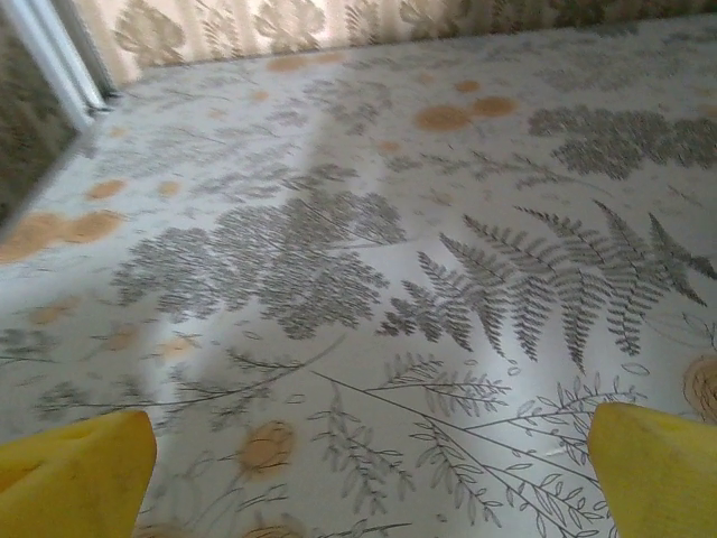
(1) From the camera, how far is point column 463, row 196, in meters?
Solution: 0.251 meters
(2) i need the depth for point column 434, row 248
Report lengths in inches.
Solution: 8.8 inches
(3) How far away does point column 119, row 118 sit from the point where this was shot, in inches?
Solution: 14.3 inches
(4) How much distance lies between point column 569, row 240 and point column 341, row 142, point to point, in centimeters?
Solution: 16.4 centimeters
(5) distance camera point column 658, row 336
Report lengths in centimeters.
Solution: 17.8 centimeters
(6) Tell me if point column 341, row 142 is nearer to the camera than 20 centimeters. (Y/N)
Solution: N
